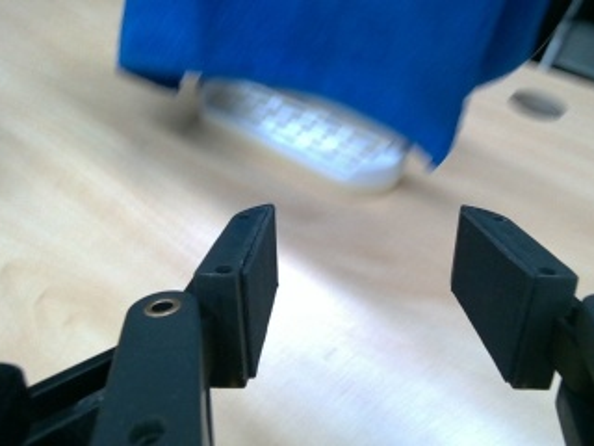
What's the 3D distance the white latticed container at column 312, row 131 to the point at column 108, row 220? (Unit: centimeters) 13.4cm
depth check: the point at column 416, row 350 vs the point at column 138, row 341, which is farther the point at column 416, row 350
